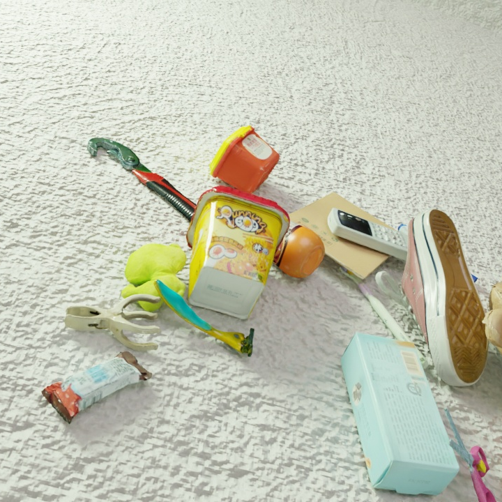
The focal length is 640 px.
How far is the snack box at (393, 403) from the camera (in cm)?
68.3
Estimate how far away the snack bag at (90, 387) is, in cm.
60.9
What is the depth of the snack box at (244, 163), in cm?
98.5
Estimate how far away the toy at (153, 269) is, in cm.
74.7
